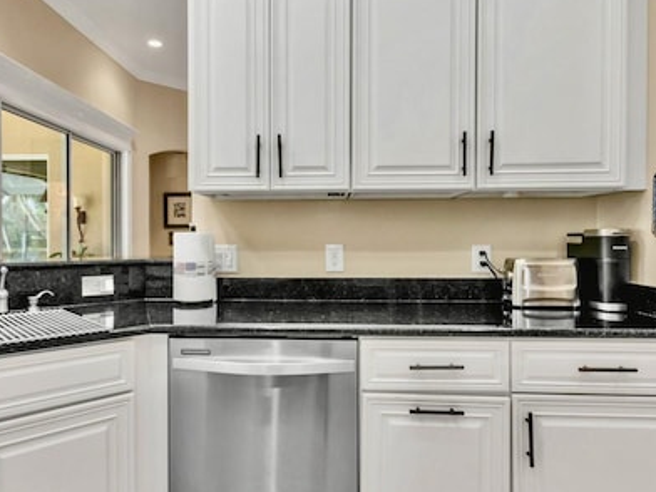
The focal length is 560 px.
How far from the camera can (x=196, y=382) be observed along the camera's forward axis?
1808 mm

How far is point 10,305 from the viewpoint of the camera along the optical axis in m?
2.03

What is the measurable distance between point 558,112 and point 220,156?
1.25 metres

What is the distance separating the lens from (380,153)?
6.99 ft

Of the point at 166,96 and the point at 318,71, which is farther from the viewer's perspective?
the point at 166,96

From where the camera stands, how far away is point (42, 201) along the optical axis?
307 cm

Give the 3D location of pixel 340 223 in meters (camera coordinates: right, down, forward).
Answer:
(0.05, -0.10, 2.45)

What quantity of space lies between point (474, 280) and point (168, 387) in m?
1.33

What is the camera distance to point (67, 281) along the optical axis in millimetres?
2177

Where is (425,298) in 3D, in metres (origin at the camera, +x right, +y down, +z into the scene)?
(0.40, 0.22, 2.41)

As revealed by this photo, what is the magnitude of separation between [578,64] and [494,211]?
633 mm

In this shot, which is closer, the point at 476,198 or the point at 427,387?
the point at 427,387

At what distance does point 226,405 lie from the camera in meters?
1.81

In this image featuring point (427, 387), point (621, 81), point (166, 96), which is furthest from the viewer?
point (166, 96)

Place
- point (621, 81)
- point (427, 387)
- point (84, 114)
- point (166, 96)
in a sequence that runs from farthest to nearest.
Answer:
point (84, 114), point (166, 96), point (621, 81), point (427, 387)

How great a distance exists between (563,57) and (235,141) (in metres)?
1.24

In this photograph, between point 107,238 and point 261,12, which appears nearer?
point 261,12

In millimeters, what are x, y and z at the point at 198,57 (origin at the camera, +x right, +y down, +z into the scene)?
(-498, -717, 2108)

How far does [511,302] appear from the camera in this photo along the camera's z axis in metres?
2.26

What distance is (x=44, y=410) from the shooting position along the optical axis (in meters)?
1.50

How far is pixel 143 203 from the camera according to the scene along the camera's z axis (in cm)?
272

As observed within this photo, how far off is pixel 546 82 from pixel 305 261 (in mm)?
1150

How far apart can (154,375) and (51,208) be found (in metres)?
1.78
